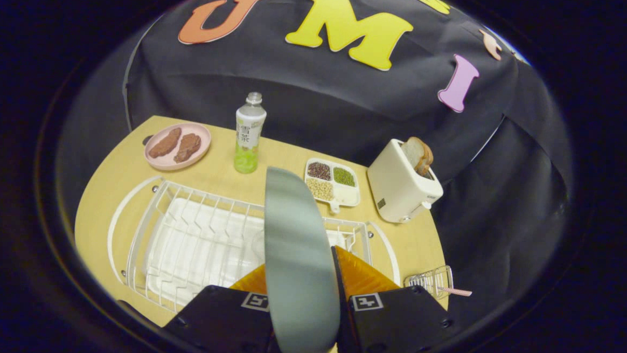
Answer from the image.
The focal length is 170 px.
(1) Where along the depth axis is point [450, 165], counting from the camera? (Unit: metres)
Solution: 0.695 metres
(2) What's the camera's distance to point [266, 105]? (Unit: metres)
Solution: 0.535 metres
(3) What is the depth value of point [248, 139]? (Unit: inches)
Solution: 14.1 inches
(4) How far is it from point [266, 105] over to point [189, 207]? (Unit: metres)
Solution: 0.439 metres
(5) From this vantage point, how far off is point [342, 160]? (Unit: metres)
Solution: 0.645 metres
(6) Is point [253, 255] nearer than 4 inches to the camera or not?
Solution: no
